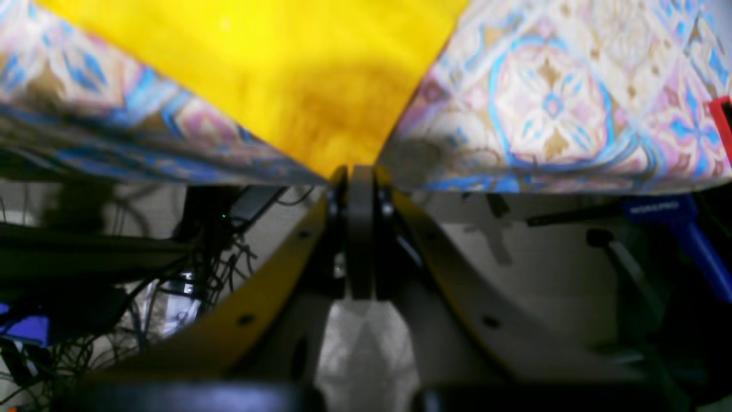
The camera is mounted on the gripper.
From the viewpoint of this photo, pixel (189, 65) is 0.14 metres away.
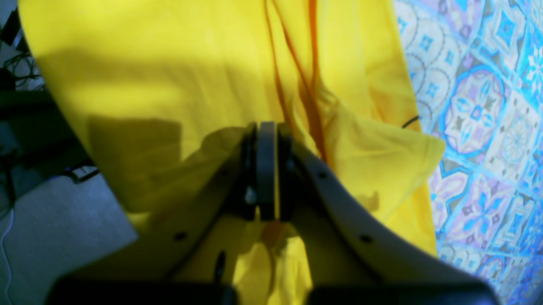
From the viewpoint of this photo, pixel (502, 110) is 0.24 metres away.
